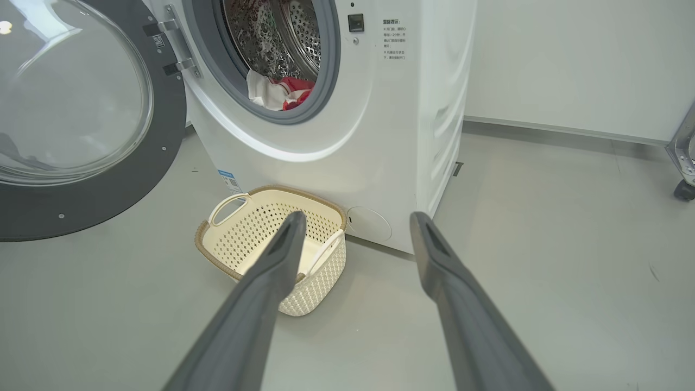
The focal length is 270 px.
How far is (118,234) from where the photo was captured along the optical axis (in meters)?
0.831

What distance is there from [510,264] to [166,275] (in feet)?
2.729

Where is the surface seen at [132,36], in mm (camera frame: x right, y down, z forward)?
(-373, -305, 453)

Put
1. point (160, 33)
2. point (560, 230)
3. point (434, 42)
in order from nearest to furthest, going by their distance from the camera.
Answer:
point (434, 42), point (160, 33), point (560, 230)

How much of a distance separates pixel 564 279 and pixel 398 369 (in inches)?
15.67

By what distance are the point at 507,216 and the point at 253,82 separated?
702mm

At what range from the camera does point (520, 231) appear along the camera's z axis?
2.176 feet

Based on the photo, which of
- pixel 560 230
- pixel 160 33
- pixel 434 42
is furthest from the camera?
pixel 560 230

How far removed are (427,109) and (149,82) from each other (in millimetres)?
503

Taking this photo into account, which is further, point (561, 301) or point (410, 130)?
point (561, 301)

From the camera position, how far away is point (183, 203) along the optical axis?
91.5cm

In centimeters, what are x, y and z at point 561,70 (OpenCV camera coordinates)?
(61.5, -40.7, 75.4)

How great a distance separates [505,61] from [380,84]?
652 mm

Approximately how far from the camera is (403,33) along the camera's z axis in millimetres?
337

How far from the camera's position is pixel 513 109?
880mm

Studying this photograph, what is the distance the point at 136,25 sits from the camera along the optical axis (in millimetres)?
458

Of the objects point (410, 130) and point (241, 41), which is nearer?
point (410, 130)

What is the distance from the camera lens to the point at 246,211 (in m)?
0.654

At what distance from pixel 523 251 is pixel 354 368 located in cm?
46.1

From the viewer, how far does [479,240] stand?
2.155 feet

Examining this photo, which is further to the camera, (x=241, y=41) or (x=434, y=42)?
(x=241, y=41)

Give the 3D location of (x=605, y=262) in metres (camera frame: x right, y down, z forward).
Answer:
(0.564, 0.108, 0.569)

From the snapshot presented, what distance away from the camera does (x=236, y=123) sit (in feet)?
2.041
